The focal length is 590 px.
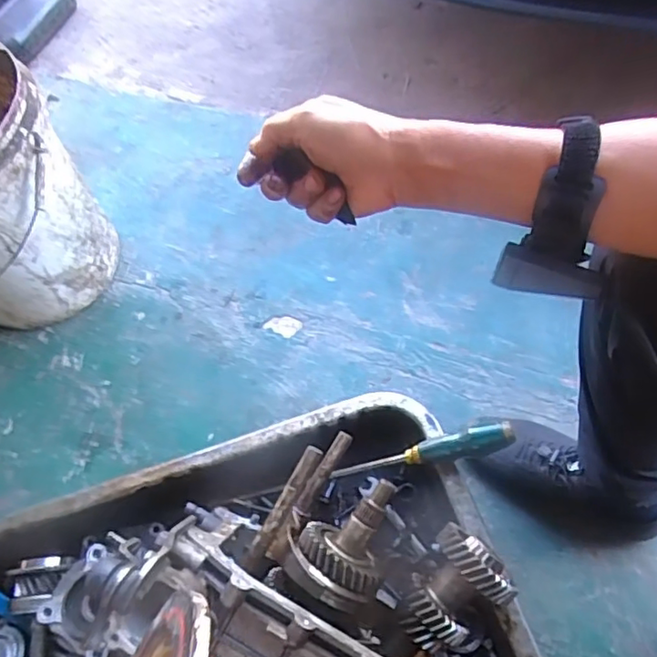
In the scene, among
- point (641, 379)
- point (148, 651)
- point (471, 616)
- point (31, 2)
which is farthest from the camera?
point (31, 2)

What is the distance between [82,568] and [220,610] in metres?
0.205

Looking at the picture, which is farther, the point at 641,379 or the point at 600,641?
the point at 600,641

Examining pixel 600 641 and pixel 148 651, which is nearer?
pixel 148 651

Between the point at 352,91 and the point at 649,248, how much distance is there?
1.135 meters

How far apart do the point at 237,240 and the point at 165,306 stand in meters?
0.160

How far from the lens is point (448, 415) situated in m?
0.802

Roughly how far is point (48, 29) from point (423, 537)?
1396 millimetres

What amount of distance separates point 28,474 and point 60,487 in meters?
0.053

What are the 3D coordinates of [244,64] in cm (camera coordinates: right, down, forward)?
(-18.1, -58.2, 135.6)

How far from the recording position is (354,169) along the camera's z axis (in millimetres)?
394

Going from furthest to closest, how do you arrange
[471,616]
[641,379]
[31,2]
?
[31,2] > [471,616] > [641,379]

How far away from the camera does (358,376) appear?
845 mm

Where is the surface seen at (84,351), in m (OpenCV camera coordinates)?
(-0.366, 0.038, 0.909)

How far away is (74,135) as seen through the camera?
3.720 feet

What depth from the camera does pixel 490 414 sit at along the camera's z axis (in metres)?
0.786

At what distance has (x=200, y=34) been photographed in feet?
4.708

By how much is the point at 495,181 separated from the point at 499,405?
49.2 centimetres

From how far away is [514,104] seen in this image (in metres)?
1.501

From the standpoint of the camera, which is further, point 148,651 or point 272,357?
point 272,357

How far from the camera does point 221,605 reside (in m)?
0.507

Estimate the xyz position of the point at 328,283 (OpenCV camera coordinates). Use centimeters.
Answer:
(0.3, -6.6, 92.8)

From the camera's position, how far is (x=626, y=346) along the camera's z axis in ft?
1.311
